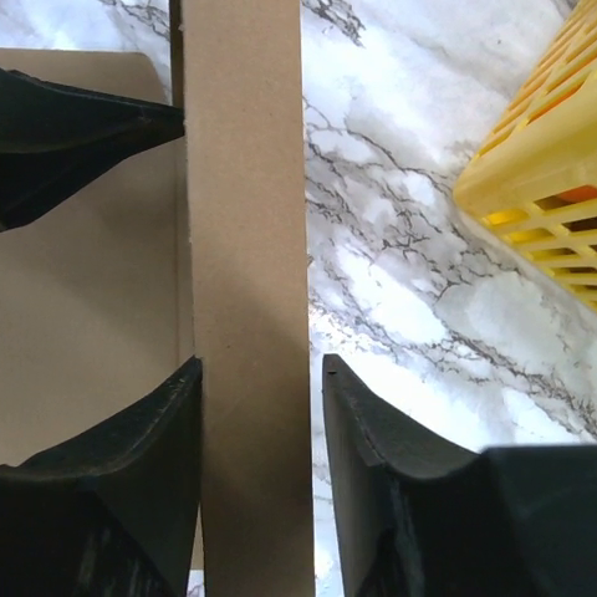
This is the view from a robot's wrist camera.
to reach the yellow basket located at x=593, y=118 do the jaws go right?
Yes
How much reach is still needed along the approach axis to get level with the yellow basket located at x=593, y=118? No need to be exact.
4 cm
